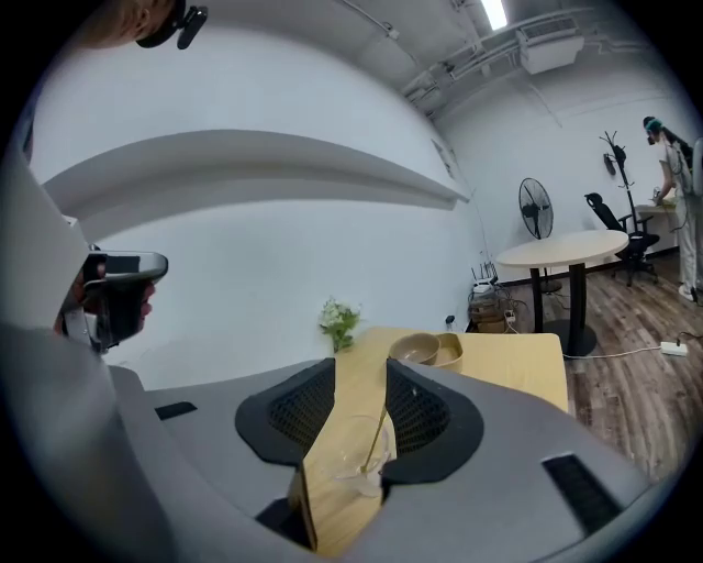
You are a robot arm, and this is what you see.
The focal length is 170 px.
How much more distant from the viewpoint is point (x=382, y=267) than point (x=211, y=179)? 16.6 in
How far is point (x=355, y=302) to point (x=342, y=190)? 19.9 in
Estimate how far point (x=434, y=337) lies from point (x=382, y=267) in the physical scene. 18.9 in
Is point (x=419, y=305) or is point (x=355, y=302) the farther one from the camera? point (x=419, y=305)
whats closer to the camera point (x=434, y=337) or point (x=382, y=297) point (x=434, y=337)
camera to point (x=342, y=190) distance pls 27.8 in
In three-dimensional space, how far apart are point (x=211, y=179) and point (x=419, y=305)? 44.5 in
